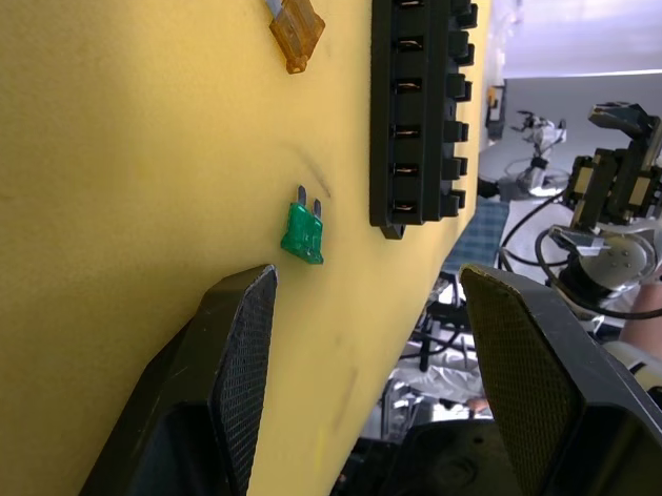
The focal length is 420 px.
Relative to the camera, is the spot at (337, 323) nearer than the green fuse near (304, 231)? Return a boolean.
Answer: False
